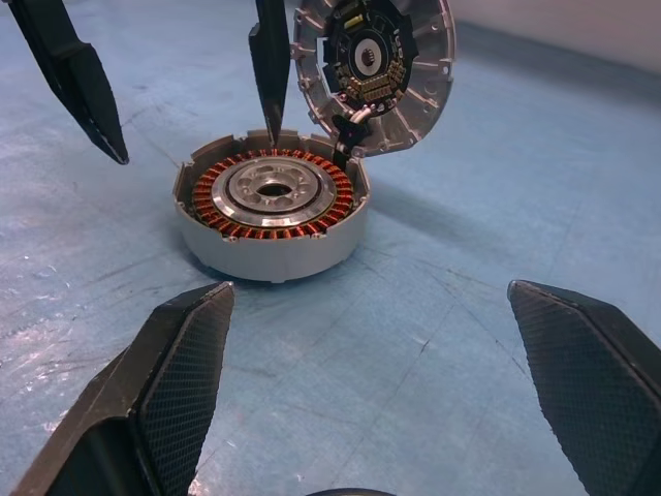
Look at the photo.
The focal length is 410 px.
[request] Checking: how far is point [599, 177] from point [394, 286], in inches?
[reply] The distance is about 7.8 inches.
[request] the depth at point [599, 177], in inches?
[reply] That's 11.4 inches.
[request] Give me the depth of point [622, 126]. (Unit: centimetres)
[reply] The camera is 34.6 centimetres from point [622, 126].
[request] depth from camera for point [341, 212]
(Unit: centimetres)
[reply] About 20.0 centimetres.
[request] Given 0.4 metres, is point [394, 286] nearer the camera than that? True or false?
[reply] True.
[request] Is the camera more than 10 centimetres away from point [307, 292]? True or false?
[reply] True.
